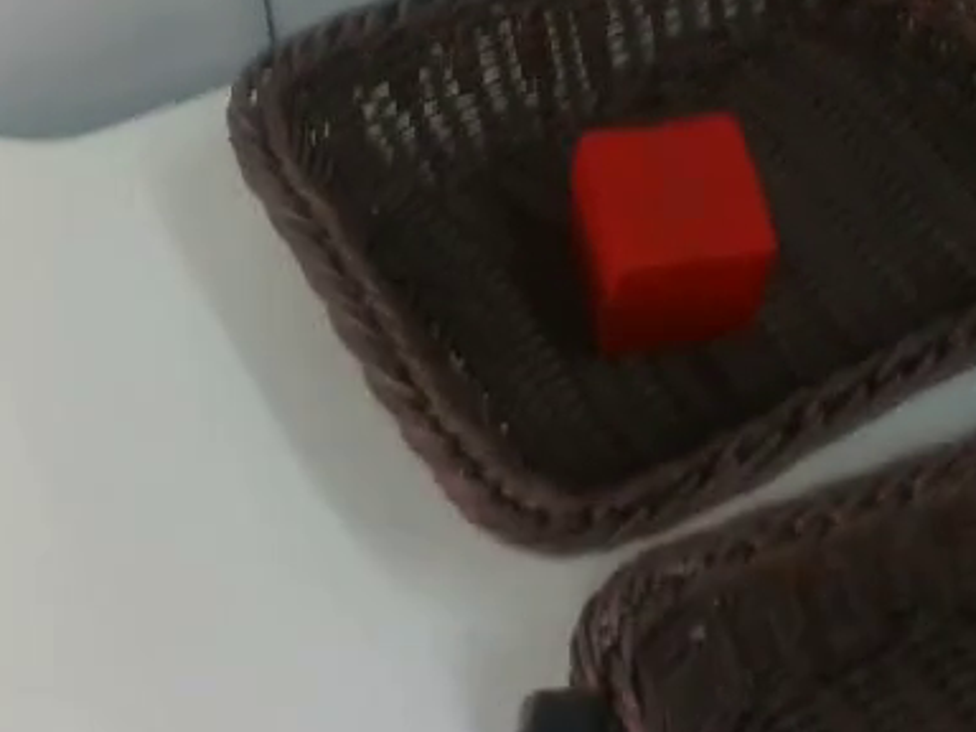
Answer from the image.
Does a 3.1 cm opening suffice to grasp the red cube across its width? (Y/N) N
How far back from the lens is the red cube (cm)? 44 cm
